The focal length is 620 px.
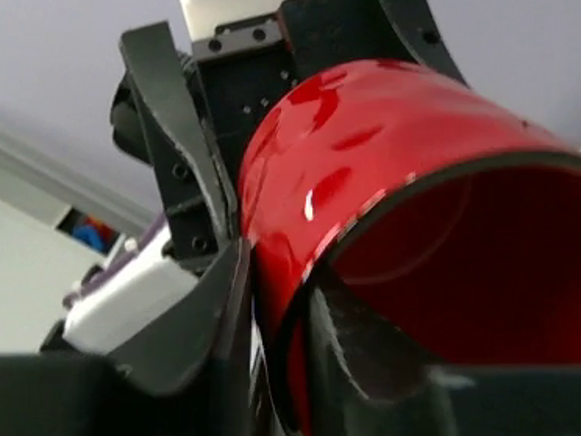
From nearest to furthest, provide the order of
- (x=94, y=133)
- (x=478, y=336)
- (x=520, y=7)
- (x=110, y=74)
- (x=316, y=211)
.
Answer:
(x=316, y=211), (x=478, y=336), (x=520, y=7), (x=110, y=74), (x=94, y=133)

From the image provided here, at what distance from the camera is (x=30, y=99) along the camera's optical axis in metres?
0.735

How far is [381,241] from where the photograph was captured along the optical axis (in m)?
0.190

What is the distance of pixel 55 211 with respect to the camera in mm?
3312

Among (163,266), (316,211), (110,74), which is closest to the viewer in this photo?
(316,211)

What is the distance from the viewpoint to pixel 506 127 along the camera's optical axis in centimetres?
12.5

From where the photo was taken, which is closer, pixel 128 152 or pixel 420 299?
pixel 420 299

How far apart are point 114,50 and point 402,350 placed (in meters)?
0.665

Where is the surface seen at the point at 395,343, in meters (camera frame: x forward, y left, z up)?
(0.088, -0.015, -0.017)

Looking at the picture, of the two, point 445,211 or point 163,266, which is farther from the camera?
point 163,266

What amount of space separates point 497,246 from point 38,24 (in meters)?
0.646

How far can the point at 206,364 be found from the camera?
0.075 meters

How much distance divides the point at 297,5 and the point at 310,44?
0.019 meters

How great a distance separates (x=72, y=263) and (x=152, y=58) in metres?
3.112

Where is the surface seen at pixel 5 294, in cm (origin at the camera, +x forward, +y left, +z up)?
(288.9, 134.1, -35.7)

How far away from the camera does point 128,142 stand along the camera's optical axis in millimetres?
358

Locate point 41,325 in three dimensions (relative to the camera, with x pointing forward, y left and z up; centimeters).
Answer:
(287.7, 116.1, -49.8)

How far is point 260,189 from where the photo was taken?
0.511 ft

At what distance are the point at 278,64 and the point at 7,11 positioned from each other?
0.542 metres

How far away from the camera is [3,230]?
3069 millimetres

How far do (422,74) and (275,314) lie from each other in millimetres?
82

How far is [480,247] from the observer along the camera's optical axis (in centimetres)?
18.3

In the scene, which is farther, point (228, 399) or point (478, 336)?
point (478, 336)
